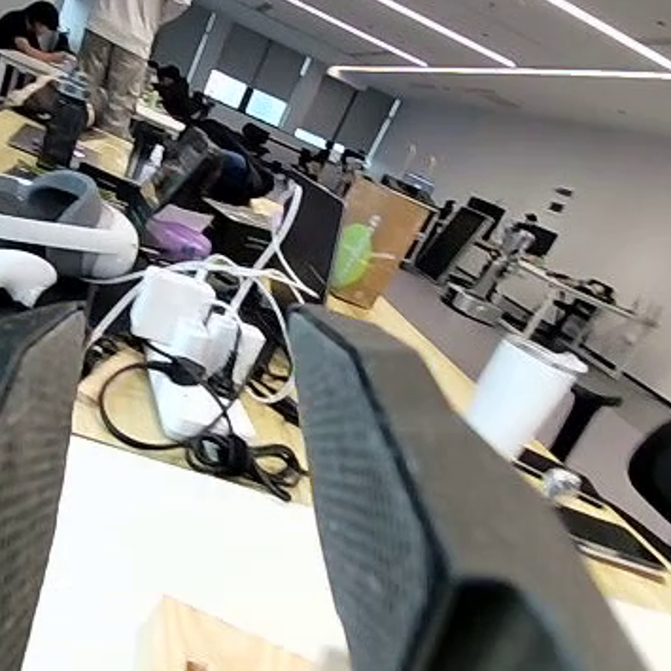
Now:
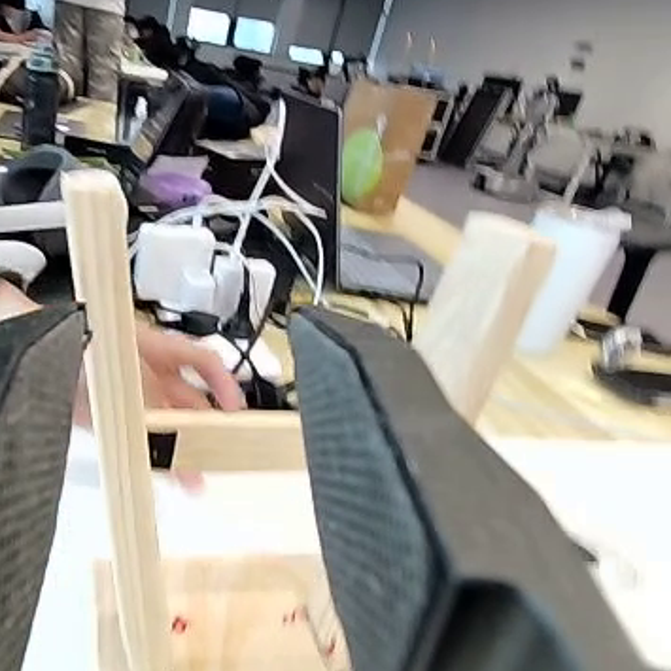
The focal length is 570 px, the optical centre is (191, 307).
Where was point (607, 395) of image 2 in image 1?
hidden
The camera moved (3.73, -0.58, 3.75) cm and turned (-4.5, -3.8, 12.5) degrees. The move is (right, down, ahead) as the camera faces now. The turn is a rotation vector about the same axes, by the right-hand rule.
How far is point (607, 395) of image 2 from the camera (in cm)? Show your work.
Same point in image 1: hidden, so can't triangulate
Depth: about 65.0 cm
